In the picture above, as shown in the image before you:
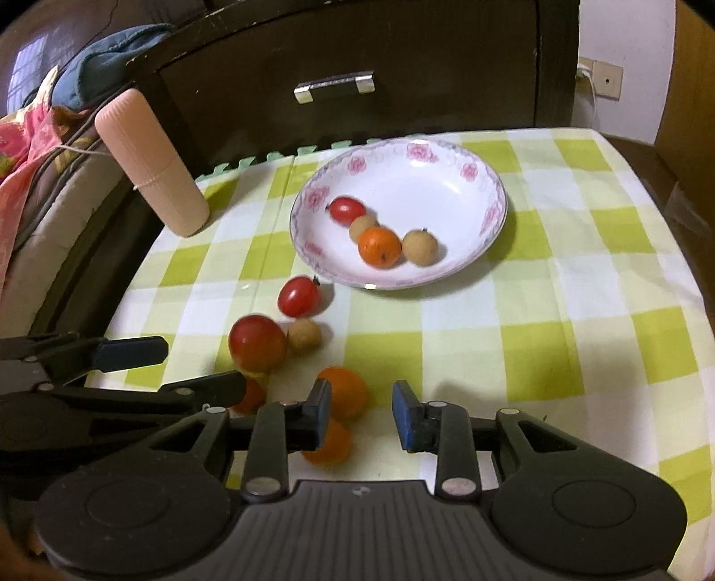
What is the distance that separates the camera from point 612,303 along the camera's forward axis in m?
0.202

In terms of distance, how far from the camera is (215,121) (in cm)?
36.4

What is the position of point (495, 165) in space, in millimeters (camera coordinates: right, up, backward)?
(139, 149, -301)

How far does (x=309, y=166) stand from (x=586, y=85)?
2.230ft

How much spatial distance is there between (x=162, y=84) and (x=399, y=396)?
1.543 ft

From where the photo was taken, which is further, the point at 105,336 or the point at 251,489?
the point at 105,336

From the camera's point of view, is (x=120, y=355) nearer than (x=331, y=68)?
Yes

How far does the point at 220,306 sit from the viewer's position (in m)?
0.287

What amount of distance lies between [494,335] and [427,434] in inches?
5.65

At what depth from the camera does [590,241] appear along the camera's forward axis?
0.763 ft

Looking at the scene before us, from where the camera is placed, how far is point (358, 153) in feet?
1.020

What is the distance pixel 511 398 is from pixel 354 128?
1.121ft

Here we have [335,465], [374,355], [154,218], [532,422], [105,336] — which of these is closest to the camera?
[532,422]

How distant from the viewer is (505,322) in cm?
22.1

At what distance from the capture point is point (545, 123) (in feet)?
0.987

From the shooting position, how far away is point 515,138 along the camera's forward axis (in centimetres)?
31.1

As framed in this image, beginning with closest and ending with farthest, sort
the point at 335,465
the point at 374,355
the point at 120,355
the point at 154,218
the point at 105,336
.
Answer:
the point at 120,355 < the point at 335,465 < the point at 374,355 < the point at 105,336 < the point at 154,218

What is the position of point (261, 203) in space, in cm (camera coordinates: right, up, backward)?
(-11.3, 12.2, -35.3)

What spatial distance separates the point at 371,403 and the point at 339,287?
10.0 centimetres

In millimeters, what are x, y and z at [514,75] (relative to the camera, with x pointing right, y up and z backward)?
(166, 253, -264)

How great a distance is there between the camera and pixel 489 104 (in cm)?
30.3

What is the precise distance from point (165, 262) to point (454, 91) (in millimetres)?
383

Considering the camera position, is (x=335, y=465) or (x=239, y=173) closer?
(x=335, y=465)
